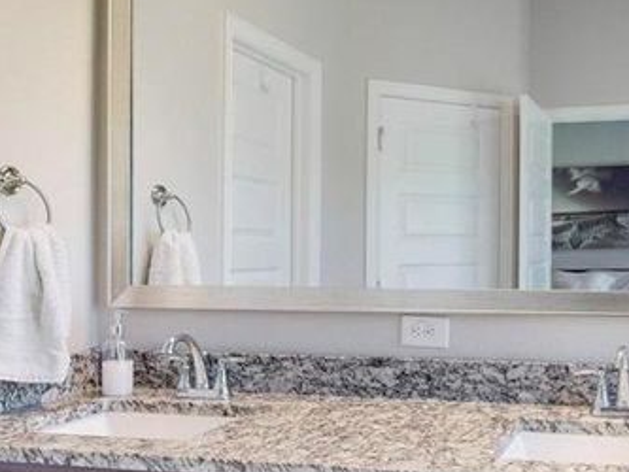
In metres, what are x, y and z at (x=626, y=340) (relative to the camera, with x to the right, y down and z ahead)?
(0.70, 0.24, 1.69)

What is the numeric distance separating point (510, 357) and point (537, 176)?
16.9 inches

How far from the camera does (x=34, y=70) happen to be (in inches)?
81.9

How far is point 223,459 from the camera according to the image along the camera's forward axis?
1.45 m

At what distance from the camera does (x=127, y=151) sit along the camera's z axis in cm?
224

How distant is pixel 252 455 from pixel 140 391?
0.76 metres

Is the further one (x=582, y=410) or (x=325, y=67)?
(x=325, y=67)

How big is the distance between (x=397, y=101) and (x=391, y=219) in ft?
0.94

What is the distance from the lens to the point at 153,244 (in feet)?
7.29

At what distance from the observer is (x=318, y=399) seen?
6.48ft

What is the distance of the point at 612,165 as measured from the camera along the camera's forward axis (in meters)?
1.68

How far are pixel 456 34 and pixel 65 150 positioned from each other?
1003 millimetres

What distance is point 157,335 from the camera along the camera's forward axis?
2219 millimetres

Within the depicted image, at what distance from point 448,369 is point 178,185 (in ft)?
2.80

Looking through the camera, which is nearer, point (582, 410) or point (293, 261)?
point (582, 410)

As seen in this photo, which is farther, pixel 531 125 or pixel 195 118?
pixel 195 118

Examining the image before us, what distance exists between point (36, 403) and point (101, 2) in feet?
3.34

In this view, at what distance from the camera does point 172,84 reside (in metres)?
2.21

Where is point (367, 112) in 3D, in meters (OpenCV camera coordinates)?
(0.14, -0.30, 1.96)

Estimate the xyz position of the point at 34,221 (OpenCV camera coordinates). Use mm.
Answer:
(-618, -32, 2079)

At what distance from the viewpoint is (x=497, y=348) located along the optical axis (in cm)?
183
